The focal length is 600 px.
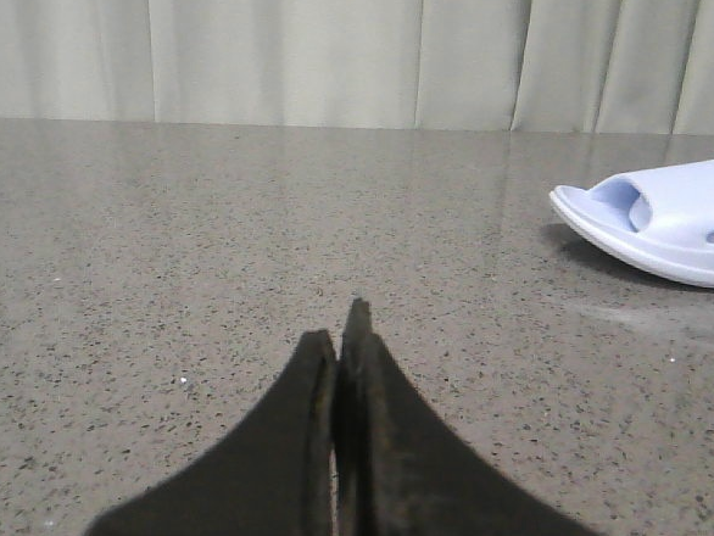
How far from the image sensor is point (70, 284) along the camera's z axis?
0.34m

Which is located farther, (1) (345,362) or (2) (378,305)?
(2) (378,305)

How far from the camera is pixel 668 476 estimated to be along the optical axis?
0.22 metres

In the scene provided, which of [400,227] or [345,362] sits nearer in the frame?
[345,362]

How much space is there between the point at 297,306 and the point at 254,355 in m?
0.05

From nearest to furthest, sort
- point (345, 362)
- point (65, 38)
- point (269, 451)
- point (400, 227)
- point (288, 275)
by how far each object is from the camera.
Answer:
point (269, 451) → point (345, 362) → point (288, 275) → point (400, 227) → point (65, 38)

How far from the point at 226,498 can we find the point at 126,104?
2.388ft

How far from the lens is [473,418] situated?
9.70 inches

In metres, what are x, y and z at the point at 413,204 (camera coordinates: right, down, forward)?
(0.045, -0.051, 0.473)

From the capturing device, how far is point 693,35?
27.10 inches

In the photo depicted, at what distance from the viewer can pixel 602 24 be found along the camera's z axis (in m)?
0.67

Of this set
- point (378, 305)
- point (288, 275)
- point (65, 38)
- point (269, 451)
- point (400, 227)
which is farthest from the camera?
point (65, 38)

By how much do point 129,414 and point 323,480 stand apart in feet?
0.60

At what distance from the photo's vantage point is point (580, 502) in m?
0.21

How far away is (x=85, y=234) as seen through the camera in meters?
0.41

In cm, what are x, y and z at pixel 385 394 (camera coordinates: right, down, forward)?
(0.4, 1.9, 9.3)

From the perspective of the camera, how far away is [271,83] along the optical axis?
2.304 ft

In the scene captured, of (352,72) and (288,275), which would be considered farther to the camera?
(352,72)

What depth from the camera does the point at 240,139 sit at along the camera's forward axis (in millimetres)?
654

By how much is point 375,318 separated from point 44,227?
0.843 ft

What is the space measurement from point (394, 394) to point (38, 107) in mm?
758

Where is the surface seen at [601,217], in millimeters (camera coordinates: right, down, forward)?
(155, -32, 382)

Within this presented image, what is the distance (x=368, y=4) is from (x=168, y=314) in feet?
1.59
